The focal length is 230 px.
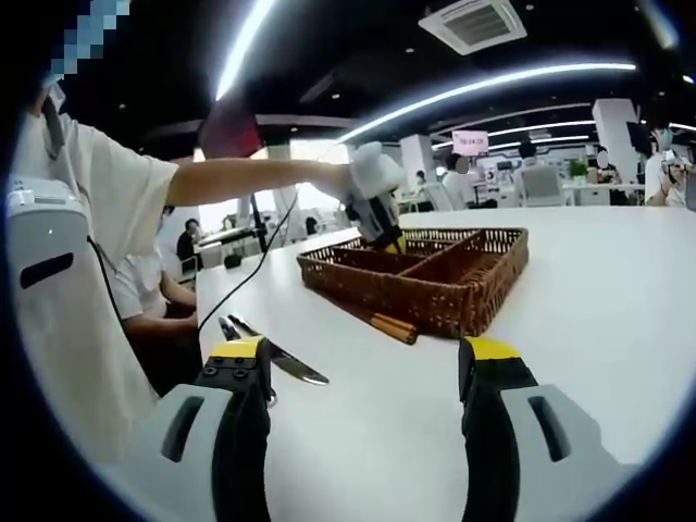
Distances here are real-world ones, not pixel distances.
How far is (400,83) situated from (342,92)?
3.402 ft

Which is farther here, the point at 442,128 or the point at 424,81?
the point at 442,128

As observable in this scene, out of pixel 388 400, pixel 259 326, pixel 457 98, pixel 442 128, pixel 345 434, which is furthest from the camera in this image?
pixel 442 128

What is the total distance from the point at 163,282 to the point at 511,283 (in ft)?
4.080

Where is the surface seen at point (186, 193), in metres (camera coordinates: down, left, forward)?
(-0.077, 0.271, 0.280)

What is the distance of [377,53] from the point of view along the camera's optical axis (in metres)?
2.439

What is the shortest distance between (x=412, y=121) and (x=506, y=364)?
18.502ft

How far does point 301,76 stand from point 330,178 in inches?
137.71

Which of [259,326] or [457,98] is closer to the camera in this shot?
[259,326]

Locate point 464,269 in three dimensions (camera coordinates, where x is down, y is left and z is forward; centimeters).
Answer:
(4.1, -16.1, 32.9)

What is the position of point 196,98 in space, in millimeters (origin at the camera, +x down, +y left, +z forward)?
(-2155, 2447, 2283)

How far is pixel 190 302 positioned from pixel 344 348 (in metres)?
1.006

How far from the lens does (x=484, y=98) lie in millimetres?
3521

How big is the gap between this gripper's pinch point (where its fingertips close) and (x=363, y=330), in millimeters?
115

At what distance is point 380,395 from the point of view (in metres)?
0.138

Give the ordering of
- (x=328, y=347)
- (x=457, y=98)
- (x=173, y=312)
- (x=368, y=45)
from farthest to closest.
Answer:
(x=457, y=98), (x=368, y=45), (x=173, y=312), (x=328, y=347)

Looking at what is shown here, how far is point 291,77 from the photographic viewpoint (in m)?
2.710

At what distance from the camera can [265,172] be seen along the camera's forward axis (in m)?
0.325

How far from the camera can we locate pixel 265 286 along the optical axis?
1.455ft

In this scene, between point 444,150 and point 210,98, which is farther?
point 444,150

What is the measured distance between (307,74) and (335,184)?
11.402 feet

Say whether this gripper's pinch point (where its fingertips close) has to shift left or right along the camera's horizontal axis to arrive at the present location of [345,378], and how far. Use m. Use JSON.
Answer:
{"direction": "left", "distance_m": 0.023}

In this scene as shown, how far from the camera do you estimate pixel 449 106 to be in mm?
3969

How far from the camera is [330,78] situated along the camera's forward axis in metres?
2.951

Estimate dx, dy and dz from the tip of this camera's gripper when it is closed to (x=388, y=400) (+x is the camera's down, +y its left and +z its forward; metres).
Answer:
(0.054, -0.009, 0.004)

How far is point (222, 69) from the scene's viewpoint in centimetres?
195.1

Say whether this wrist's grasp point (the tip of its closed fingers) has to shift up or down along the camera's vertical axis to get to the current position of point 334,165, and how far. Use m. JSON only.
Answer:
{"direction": "up", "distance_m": 0.177}
